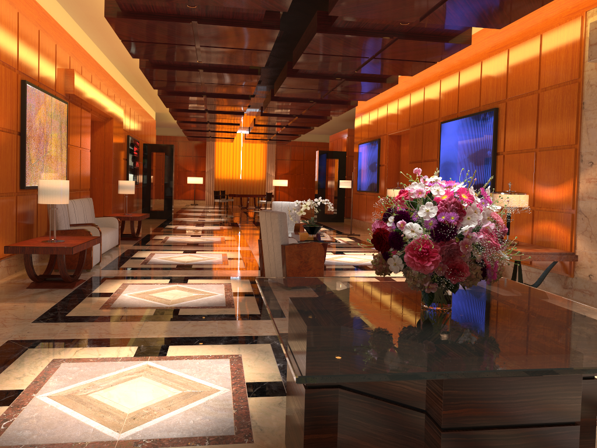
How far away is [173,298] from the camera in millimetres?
5729

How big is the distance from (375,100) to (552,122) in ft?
26.4

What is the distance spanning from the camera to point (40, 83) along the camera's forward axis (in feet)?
25.2

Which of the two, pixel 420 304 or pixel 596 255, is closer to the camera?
pixel 420 304

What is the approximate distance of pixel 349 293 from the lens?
270 centimetres

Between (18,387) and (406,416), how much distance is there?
2.51m

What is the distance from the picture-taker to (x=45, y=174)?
7749 mm

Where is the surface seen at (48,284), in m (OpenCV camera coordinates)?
(-2.96, 0.97, 6.12)

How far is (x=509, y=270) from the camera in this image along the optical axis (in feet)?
25.3

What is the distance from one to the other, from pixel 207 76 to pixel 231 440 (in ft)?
26.6

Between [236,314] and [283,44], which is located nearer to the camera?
[236,314]

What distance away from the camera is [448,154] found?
9656mm

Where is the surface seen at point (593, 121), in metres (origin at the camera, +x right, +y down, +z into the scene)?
(3.47, -0.97, 6.06)

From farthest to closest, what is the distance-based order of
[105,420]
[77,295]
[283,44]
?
[283,44], [77,295], [105,420]

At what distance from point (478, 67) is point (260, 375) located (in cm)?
705

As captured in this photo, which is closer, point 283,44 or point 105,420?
point 105,420

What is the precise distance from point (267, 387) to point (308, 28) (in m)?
5.45

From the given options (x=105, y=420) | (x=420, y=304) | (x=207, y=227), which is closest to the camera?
(x=420, y=304)

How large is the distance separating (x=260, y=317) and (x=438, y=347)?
133 inches

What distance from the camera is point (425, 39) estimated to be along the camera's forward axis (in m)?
6.98

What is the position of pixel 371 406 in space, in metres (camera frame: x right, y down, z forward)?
(0.28, 0.79, 2.01)

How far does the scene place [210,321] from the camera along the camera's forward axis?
15.9ft

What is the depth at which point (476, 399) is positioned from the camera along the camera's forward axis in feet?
5.77
